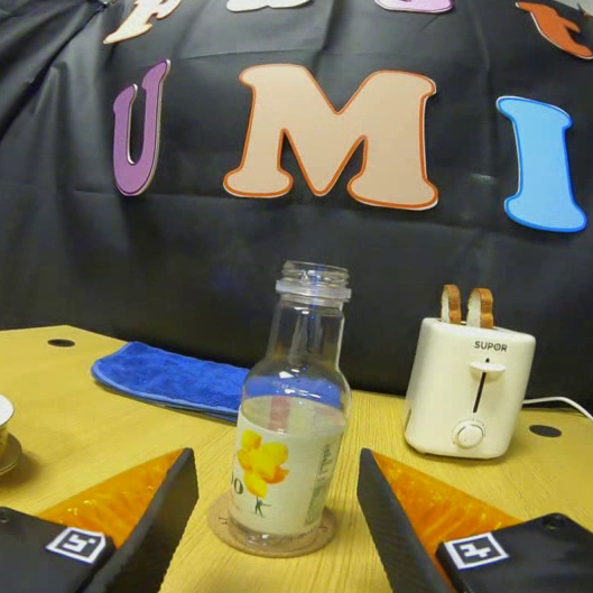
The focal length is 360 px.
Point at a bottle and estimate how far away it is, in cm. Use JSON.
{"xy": [292, 415], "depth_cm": 16.6}
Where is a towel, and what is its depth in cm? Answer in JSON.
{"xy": [168, 378], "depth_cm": 45.0}
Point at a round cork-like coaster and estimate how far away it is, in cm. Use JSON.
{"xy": [271, 539], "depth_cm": 17.6}
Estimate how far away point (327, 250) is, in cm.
58.5
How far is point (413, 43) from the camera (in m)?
0.505
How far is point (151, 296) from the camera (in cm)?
69.3
